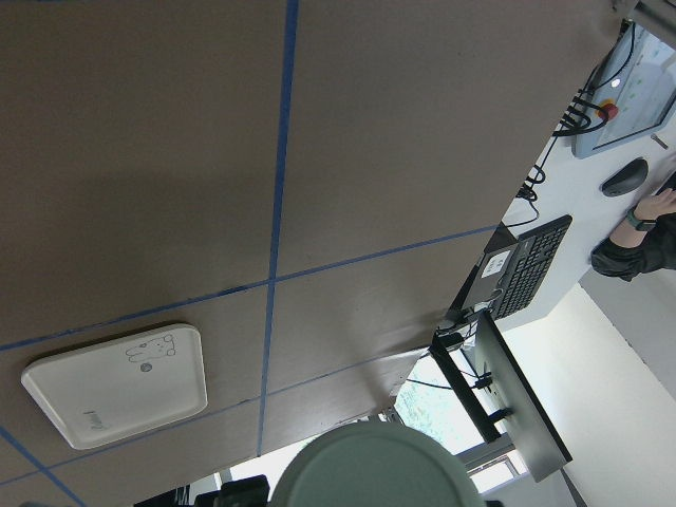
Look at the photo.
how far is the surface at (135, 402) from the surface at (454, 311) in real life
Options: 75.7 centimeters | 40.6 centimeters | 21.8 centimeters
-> 75.7 centimeters
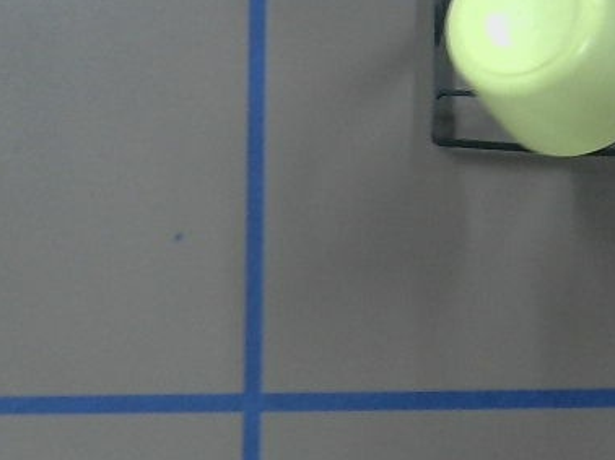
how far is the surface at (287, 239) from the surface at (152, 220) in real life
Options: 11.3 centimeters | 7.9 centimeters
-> 7.9 centimeters
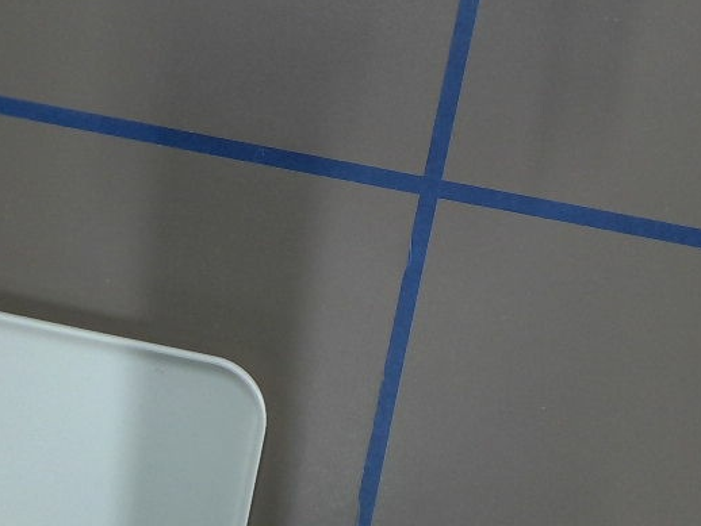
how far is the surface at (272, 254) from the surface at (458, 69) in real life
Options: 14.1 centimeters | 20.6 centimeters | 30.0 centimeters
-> 14.1 centimeters
